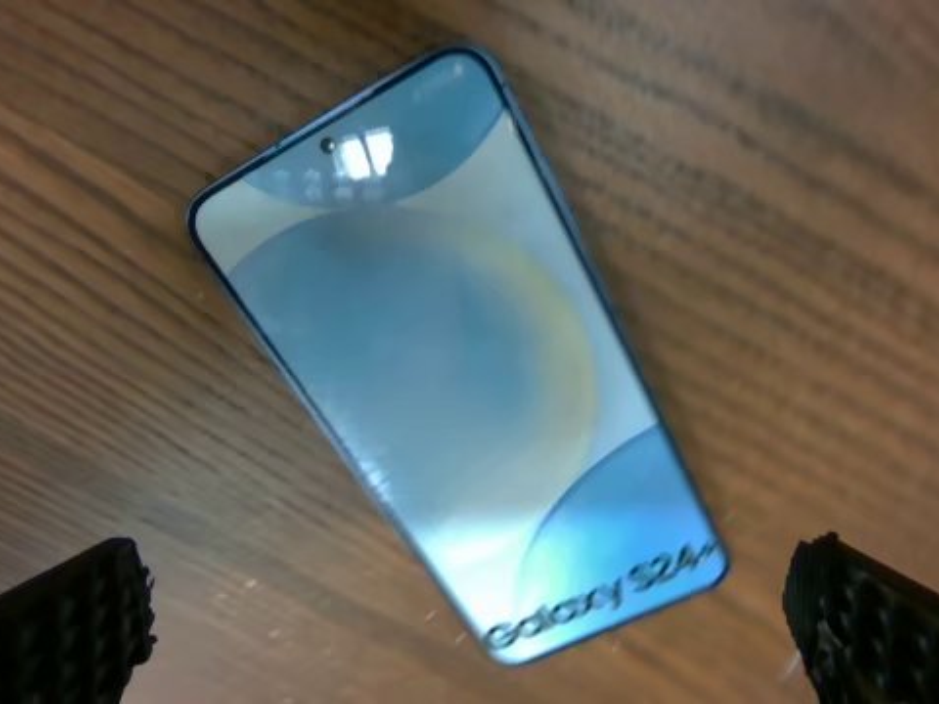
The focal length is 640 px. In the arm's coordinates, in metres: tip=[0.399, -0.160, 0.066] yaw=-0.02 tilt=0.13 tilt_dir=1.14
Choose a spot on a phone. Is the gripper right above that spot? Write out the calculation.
Phone: at (384, 235)
Spot straight below the gripper: (440, 407)
Gap right in the picture ≈ -0.012 m
Gap up in the picture ≈ 0.042 m
Picture right, in the arm's axes = (cos(yaw), sin(yaw)) = (cos(-0.02), sin(-0.02)) = (1.000, -0.020)
Picture up, in the arm's axes = (-sin(yaw), cos(yaw)) = (0.020, 1.000)
Move = gap right × picture right + gap up × picture up = -0.012 × (1.000, -0.020) + 0.042 × (0.020, 1.000) = (-0.011, 0.042) m
Goal = tip + move = (0.399, -0.160) + (-0.011, 0.042) = (0.388, -0.118) m
Distance to move = √((-0.011)² + 0.042²) = 0.043 m
Lined up (within 0.02 m)? 0.043 ≥ 0.02, so no
